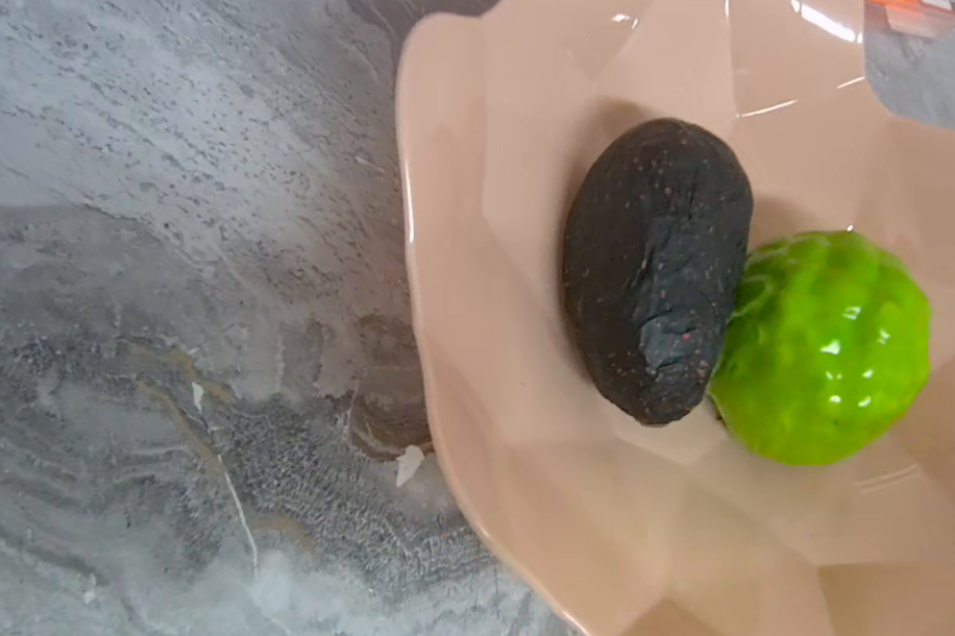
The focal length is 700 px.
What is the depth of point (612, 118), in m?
0.25
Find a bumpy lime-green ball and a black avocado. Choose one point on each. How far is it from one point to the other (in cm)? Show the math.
Bumpy lime-green ball: at (819, 376), depth ~ 22.2 cm
Black avocado: at (653, 246), depth ~ 20.8 cm
Difference across the image ~ 6.6 cm
Depth difference = 22.2 - 20.8 = 1.4 cm
Straight-line distance = sqrt(difference across the image**2 + depth difference**2) = sqrt(6.6**2 + 1.4**2) = 6.7 cm
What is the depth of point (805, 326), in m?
0.22
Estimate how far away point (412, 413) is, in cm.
22.1
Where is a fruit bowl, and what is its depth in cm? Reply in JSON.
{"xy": [772, 590], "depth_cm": 23.6}
